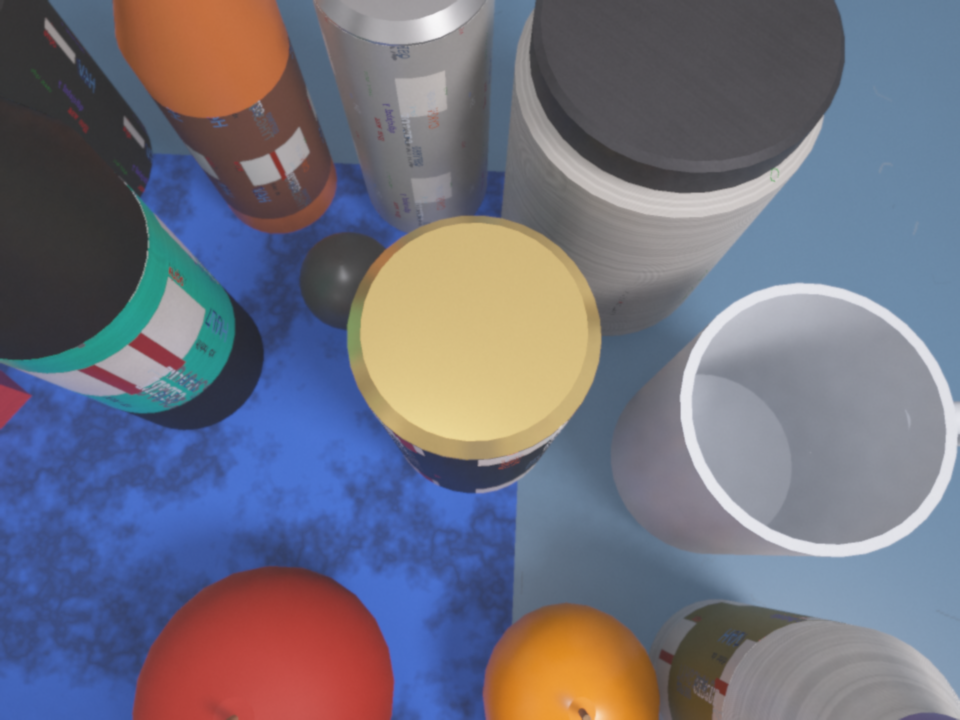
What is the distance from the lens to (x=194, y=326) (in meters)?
0.23

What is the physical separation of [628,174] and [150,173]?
23.0cm

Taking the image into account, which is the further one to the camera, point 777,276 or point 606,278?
point 777,276

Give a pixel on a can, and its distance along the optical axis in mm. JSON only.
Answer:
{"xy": [473, 348], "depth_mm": 186}

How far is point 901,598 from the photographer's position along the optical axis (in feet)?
0.95

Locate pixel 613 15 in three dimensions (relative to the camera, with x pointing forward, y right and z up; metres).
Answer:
(0.191, 0.035, 0.089)

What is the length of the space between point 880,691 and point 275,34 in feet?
0.80

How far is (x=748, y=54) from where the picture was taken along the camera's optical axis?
18.8cm

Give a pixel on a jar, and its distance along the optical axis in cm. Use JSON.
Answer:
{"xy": [662, 134], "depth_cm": 18.2}

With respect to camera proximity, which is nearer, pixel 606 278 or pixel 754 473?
pixel 606 278

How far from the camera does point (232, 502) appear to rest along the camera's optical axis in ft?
0.97

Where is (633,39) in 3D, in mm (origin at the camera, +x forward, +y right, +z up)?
(189, 39, 82)

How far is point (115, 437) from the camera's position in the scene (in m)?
0.30

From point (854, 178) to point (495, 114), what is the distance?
0.548 feet

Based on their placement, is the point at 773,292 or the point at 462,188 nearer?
the point at 773,292

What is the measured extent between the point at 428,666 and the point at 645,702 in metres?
0.09

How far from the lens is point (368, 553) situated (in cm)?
29.1

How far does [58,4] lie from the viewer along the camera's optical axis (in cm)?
35.5

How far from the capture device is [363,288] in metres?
0.19
